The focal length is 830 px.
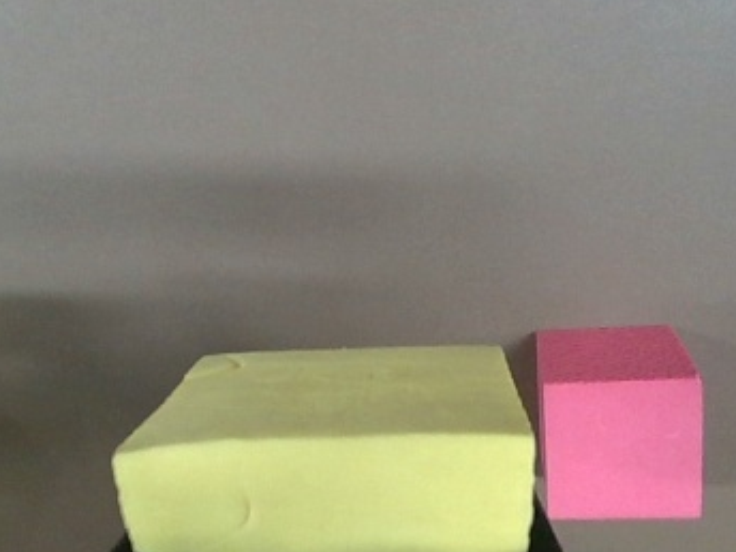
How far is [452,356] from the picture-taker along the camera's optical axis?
0.174 m

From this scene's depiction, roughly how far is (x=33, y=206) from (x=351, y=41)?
17.4cm

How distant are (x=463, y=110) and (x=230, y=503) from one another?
0.848ft

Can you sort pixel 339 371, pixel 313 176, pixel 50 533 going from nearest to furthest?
pixel 339 371 → pixel 313 176 → pixel 50 533

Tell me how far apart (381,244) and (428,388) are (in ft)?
0.754

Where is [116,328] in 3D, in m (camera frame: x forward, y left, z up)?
(0.411, 0.122, -0.025)

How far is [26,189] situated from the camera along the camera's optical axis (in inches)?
15.66

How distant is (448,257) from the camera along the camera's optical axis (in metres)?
0.374

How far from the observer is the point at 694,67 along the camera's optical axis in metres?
0.334

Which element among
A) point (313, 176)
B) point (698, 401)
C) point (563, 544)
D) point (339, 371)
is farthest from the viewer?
point (563, 544)

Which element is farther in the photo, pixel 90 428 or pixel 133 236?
pixel 90 428

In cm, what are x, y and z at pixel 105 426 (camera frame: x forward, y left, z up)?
(42.7, 13.1, -7.5)

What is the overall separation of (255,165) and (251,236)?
0.109 ft

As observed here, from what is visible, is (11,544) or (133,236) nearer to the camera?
(133,236)

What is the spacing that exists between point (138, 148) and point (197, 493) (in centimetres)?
28.3

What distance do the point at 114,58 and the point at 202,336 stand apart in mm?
136

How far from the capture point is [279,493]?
0.413ft

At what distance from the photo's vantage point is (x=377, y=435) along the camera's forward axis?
125 mm

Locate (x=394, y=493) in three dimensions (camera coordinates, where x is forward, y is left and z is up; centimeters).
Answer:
(12.4, -0.4, -3.2)

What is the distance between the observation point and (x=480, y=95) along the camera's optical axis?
1.154ft

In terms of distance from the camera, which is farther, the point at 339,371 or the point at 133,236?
the point at 133,236

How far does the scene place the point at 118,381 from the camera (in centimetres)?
41.9

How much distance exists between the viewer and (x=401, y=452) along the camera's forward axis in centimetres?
12.4
